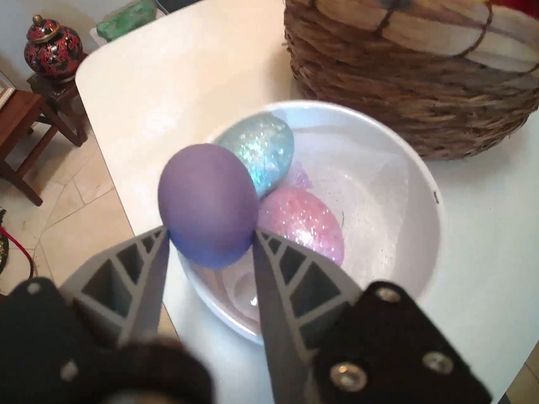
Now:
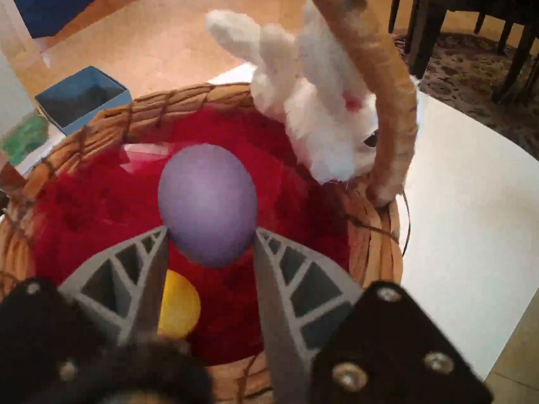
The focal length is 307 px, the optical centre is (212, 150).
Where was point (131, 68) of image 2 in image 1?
out of view
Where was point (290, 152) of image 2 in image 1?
out of view
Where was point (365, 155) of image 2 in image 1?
out of view
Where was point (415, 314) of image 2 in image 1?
on the gripper
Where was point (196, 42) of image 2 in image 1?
out of view
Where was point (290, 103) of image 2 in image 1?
out of view
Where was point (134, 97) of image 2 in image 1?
hidden
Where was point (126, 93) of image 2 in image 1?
out of view
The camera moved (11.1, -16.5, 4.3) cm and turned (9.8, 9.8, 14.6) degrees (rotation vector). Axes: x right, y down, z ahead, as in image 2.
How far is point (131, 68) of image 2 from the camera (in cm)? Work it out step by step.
Same point in image 1: out of view, so can't triangulate
Depth: about 214.9 cm
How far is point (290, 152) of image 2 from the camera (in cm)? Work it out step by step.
Same point in image 1: out of view, so can't triangulate
Depth: about 19.7 cm
